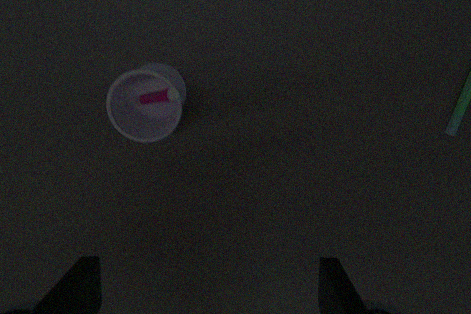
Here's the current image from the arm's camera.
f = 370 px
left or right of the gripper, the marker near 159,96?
left
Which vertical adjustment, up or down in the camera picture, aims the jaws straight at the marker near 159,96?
up
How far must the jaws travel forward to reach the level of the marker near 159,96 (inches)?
14.6
